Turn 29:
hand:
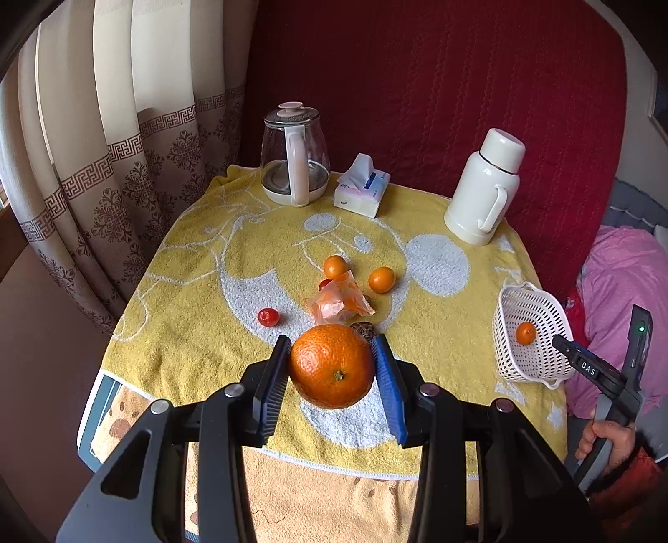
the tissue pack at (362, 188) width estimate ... 9.4 cm
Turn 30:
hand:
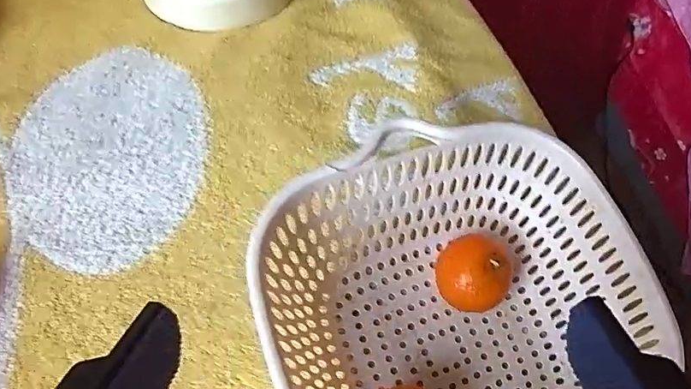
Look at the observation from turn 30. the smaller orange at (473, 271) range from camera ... 24.5 cm
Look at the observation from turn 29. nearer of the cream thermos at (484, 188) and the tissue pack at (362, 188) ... The cream thermos
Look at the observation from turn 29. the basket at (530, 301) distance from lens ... 34.4 cm
